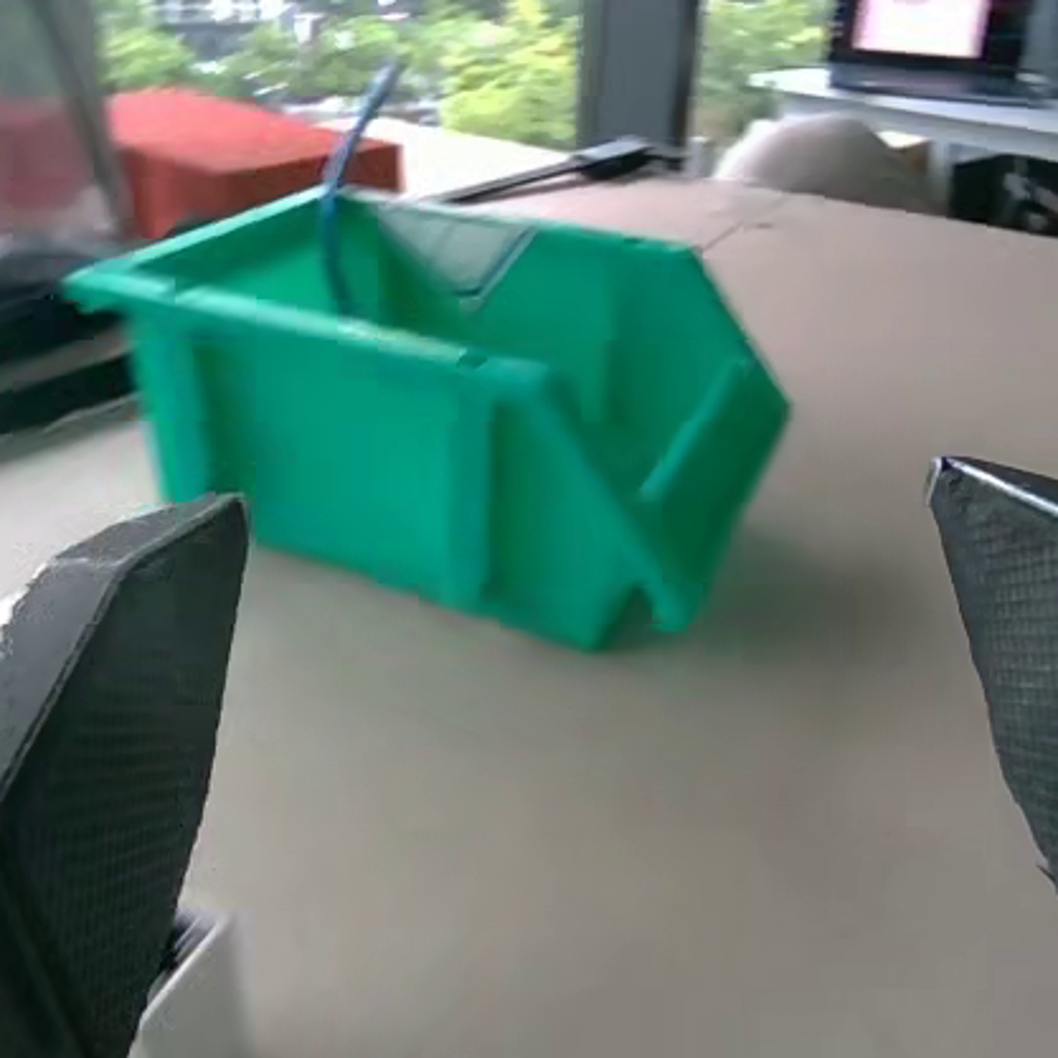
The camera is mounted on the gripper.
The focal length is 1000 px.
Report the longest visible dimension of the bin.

20.7cm

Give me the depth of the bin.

24.1cm

